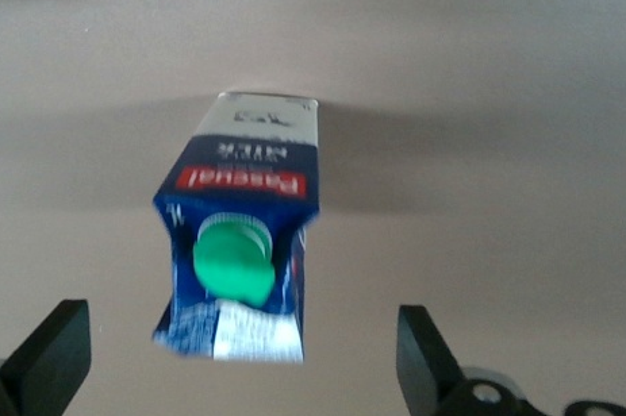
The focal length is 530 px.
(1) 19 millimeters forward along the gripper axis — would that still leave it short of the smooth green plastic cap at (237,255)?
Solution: Yes.
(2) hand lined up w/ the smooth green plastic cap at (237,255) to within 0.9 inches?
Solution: Yes.
